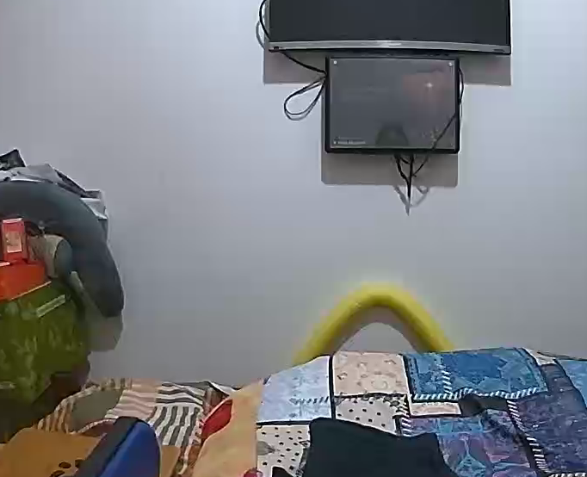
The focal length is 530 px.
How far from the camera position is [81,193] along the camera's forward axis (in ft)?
5.501

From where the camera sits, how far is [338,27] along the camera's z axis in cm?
148.2

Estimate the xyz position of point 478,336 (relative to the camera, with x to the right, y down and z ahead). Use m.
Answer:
(0.604, 0.319, 1.639)

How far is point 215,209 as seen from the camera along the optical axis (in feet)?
5.503

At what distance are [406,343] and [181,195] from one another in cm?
87.4

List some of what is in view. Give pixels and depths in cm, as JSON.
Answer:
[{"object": "smaller screen", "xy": [393, 104], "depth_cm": 148.9}, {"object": "folded black garment", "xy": [375, 456], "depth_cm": 62.2}]

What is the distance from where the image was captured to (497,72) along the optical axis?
1507 mm

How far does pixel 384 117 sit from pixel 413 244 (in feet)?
1.340

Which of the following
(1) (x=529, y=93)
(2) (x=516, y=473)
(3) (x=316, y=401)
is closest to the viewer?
(2) (x=516, y=473)

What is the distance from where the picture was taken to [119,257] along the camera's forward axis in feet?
5.708

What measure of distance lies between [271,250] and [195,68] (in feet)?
2.076

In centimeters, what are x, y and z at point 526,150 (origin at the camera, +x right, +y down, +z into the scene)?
(72.1, -28.7, 153.2)

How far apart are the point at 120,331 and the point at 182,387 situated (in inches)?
29.72

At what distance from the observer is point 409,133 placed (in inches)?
58.95

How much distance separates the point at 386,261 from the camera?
163.7 centimetres

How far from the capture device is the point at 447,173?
157.5 centimetres

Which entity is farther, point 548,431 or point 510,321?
point 510,321

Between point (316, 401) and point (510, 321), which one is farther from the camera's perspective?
point (510, 321)
